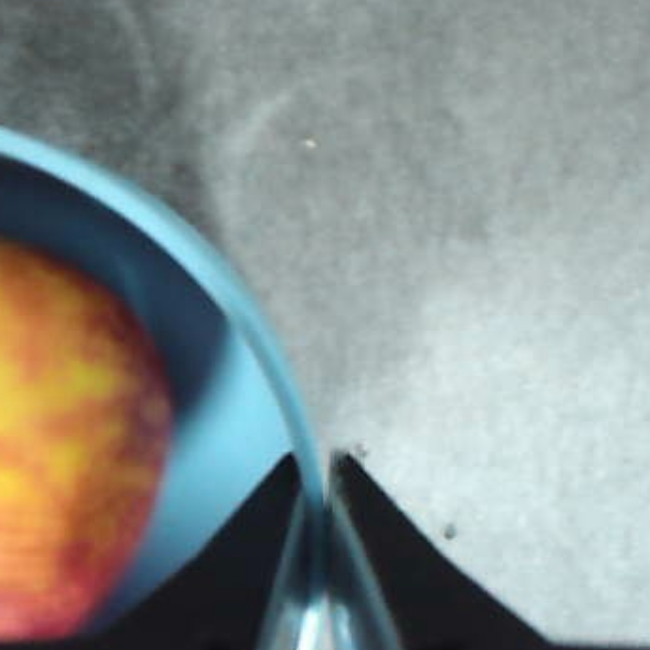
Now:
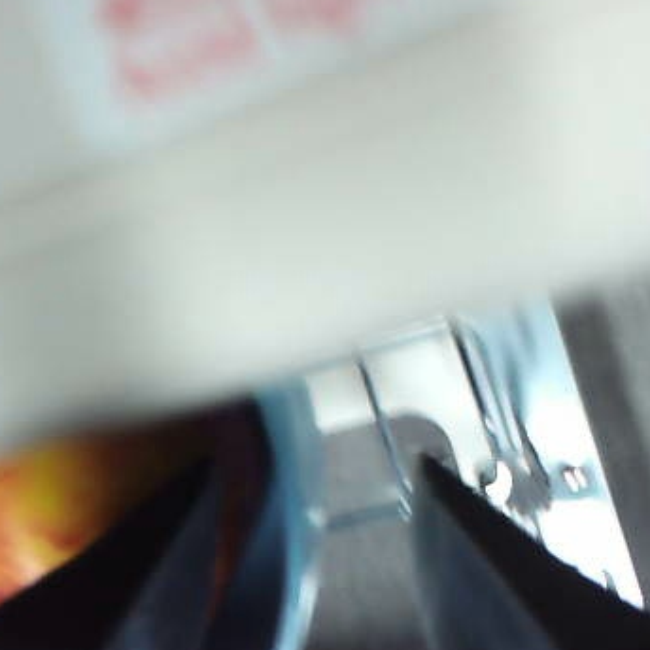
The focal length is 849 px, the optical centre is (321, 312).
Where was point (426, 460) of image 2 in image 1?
on the gripper
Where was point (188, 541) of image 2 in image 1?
on the gripper
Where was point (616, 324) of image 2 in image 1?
out of view
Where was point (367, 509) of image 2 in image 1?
out of view
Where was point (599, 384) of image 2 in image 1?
out of view
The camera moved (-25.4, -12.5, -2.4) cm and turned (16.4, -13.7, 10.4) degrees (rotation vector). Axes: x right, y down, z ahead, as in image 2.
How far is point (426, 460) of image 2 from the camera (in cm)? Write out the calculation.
Same point in image 1: it moves with the camera, so can't triangulate
Depth ≈ 12.6 cm
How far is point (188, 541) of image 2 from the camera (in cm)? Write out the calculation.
Same point in image 1: it moves with the camera, so can't triangulate
Depth ≈ 10.5 cm
